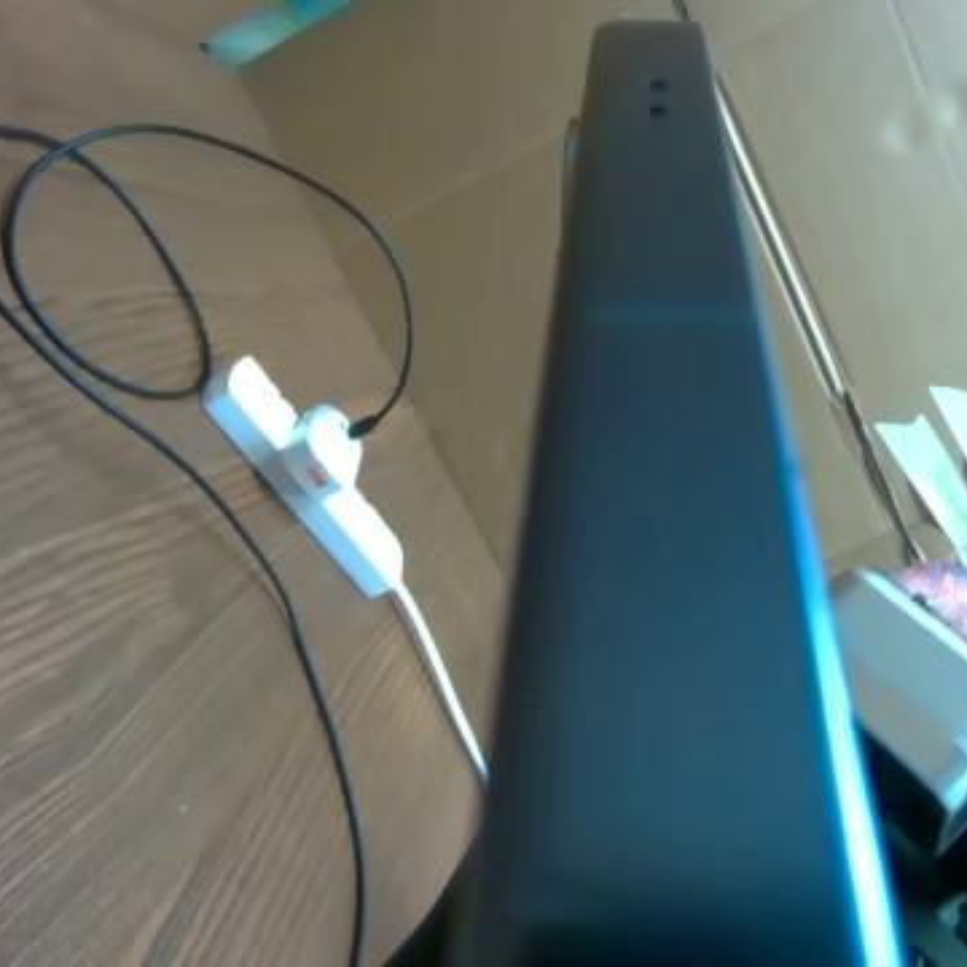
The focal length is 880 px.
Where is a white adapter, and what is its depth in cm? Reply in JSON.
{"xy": [302, 452], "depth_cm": 59.8}
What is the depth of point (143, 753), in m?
0.40
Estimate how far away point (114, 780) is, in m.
0.38
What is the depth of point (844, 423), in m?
0.97
